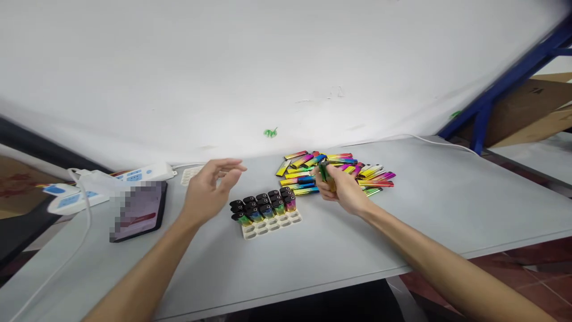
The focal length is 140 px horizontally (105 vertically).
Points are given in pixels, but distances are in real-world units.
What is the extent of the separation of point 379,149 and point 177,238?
0.606m

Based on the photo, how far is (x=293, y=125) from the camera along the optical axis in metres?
0.403

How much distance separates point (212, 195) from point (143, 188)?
31.6 centimetres

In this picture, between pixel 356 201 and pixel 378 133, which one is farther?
pixel 378 133

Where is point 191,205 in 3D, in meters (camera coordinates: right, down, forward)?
(-0.131, 0.078, 0.191)

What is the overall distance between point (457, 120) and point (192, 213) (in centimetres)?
83.3

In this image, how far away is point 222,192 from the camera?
199mm

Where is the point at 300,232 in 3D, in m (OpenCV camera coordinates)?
(0.022, 0.176, 0.268)

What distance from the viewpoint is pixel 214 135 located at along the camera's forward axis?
0.404m

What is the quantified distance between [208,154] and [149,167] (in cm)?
17.7

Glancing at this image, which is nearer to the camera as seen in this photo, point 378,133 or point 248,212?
point 248,212

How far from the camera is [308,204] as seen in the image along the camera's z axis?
0.323 meters

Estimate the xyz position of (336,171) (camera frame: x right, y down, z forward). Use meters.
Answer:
(0.077, 0.022, 0.231)

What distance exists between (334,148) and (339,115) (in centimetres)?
17.7

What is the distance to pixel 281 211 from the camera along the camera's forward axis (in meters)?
0.296

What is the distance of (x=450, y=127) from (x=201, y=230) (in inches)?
34.36

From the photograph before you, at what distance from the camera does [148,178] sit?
0.383 meters

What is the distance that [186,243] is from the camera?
197mm

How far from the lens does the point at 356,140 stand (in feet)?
1.616

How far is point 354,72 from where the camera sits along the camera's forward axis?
320mm
